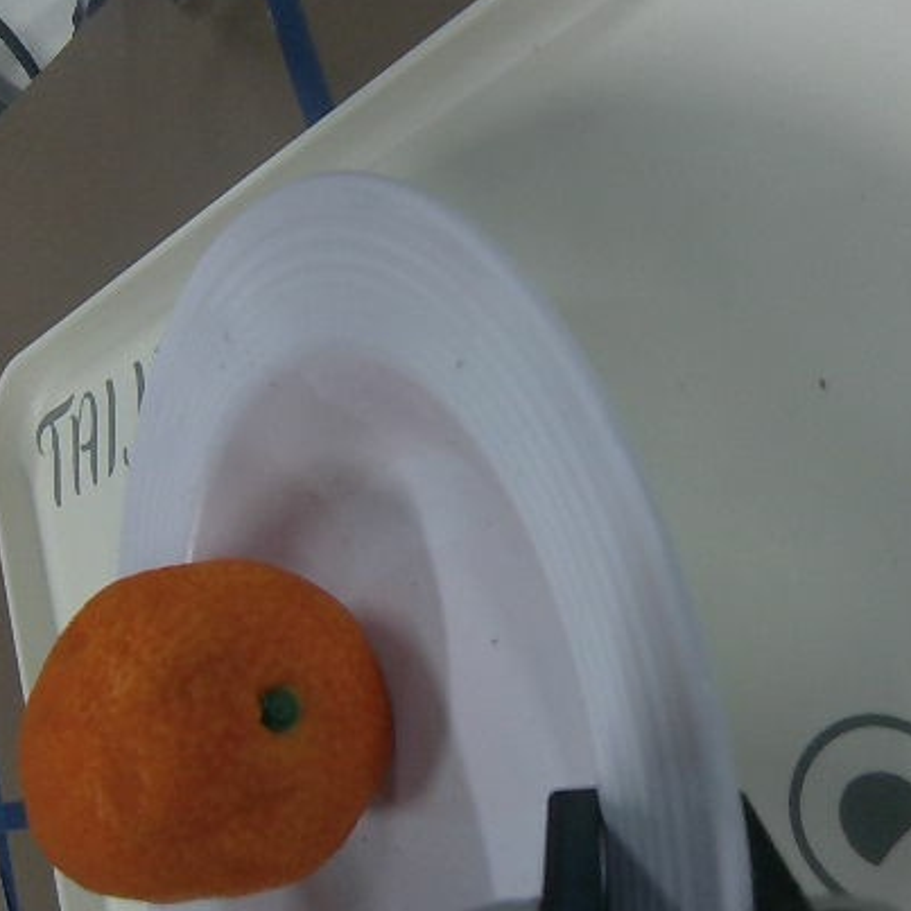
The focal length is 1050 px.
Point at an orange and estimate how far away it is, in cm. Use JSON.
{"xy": [206, 731], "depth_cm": 19.1}
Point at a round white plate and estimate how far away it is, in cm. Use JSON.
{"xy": [374, 419], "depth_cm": 20.1}
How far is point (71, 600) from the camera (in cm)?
34.4
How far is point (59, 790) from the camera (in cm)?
18.8
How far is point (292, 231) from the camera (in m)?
0.187
